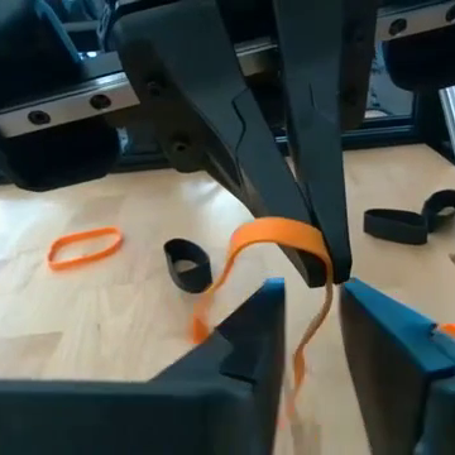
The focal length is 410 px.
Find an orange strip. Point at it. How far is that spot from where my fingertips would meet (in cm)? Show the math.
Where the fingertips would meet: pixel (315, 303), depth ≈ 11.0 cm
Orange strip: pixel (70, 239), depth ≈ 37.4 cm
Forward = object depth − fingertip depth = 37.4 − 11.0 = 26.4 cm
Right of the fingertips ≈ -20.1 cm
Down from the fingertips ≈ -1.2 cm
Distance = √(forward² + right² + down²) = √(26.4² + (-20.1)² + (-1.2)²) = 33.2 cm
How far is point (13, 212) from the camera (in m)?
0.43
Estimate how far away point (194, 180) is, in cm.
47.7
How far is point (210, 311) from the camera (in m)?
0.28
